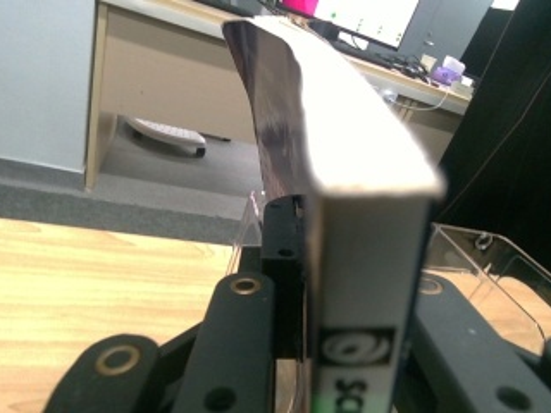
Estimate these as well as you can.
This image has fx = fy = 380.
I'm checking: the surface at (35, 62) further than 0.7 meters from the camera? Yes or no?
yes
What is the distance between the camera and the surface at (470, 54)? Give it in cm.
approximately 201.1 centimeters
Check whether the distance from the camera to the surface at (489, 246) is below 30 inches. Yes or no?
yes
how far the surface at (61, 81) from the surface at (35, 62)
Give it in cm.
approximately 8.6 centimeters
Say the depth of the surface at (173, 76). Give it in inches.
approximately 51.1 inches
